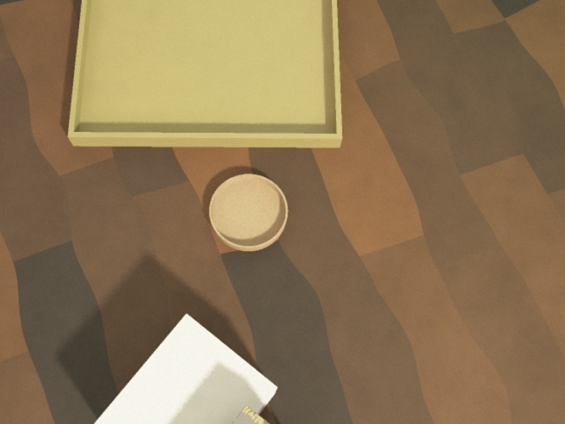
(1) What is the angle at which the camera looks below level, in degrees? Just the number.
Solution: 70
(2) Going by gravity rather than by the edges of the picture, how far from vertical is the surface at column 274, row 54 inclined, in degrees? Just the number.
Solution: 90
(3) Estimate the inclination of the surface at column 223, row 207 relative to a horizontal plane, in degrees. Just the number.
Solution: 0
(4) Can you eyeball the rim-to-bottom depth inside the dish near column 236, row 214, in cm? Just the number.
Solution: 0.7
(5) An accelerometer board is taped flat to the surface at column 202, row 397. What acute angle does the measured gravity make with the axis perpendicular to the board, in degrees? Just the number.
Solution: 0
